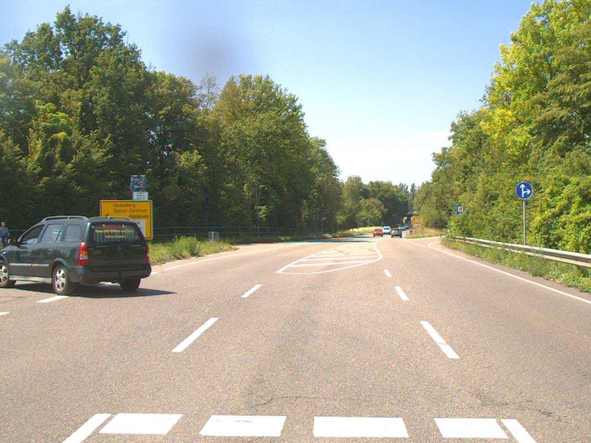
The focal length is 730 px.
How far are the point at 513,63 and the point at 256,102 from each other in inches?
1578

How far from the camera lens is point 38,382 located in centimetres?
676

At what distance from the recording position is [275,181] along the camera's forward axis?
73.6 meters

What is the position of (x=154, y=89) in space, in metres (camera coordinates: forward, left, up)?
(53.27, 10.14, 9.06)

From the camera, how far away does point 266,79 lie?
242 feet

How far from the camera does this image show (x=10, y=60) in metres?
44.8

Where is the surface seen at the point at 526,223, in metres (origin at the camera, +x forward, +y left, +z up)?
(28.89, -9.34, -0.10)

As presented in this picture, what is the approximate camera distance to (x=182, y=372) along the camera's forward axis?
7.41 metres

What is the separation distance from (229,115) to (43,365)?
219 ft

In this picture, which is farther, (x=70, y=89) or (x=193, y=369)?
(x=70, y=89)

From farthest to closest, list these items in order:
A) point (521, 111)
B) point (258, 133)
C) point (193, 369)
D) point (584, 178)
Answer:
point (258, 133) → point (521, 111) → point (584, 178) → point (193, 369)

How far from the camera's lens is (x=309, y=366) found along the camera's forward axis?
24.9 ft

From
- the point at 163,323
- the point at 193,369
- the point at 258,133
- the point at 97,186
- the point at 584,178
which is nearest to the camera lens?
the point at 193,369

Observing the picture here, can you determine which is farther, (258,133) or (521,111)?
(258,133)

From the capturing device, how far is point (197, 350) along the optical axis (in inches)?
332

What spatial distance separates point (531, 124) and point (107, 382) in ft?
111

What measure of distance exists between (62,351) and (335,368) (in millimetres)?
3131

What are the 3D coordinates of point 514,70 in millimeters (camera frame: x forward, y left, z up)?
(33552, -10284, 6776)

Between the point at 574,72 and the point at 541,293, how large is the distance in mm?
20006

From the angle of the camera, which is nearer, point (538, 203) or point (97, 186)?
point (538, 203)

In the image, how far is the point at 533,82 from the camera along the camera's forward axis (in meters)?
35.2

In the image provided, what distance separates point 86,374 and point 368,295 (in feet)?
27.3

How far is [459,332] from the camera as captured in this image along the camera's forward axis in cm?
976
